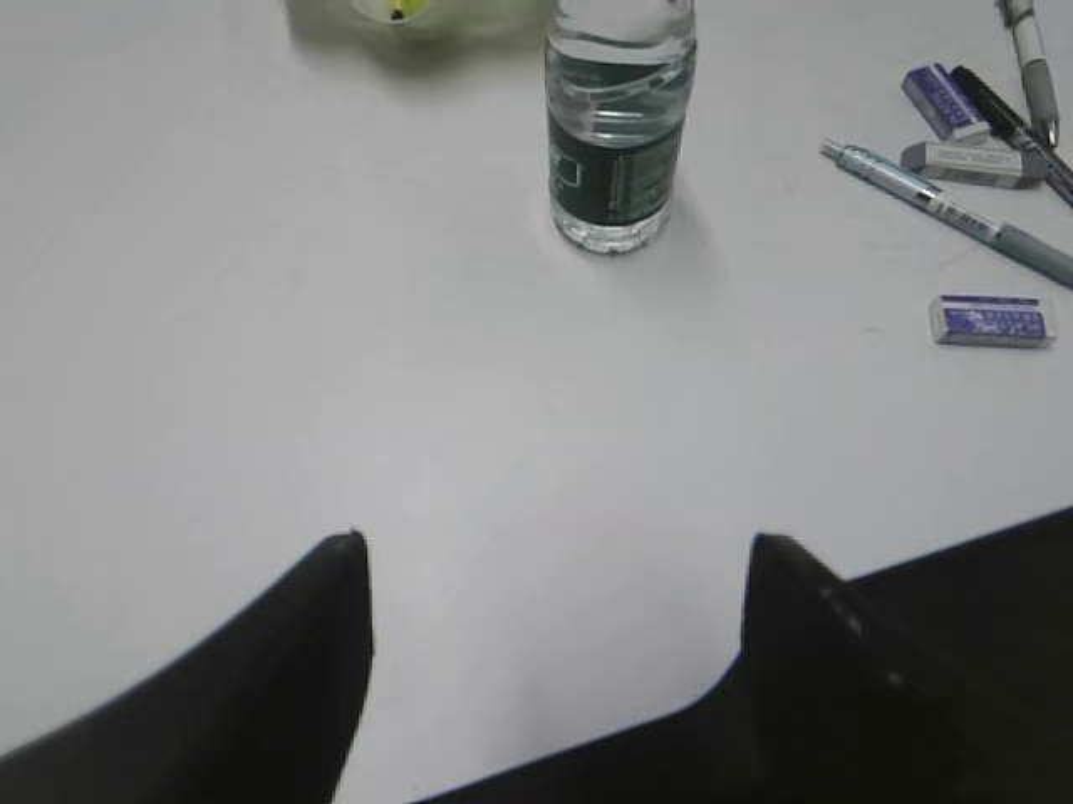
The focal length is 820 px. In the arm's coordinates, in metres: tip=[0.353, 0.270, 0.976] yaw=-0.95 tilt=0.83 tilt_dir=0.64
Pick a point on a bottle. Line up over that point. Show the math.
Bottle: at (619, 143)
Spot straight below the gripper: (552, 706)
Error right in the image ≈ 0.027 m
Error up in the image ≈ 0.203 m
Image right, in the arm's axes = (cos(yaw), sin(yaw)) = (cos(-0.95), sin(-0.95)) = (0.582, -0.813)
Image up, in the arm's axes = (-sin(yaw), cos(yaw)) = (0.813, 0.582)
Move = error right × image right + error up × image up = 0.027 × (0.582, -0.813) + 0.203 × (0.813, 0.582) = (0.181, 0.096) m
Target = tip + move = (0.353, 0.270) + (0.181, 0.096) = (0.534, 0.366) m
Length of the move = √(0.181² + 0.096²) = 0.205 m
Lined up before moving (within 0.02 m)? 0.205 ≥ 0.02, so no
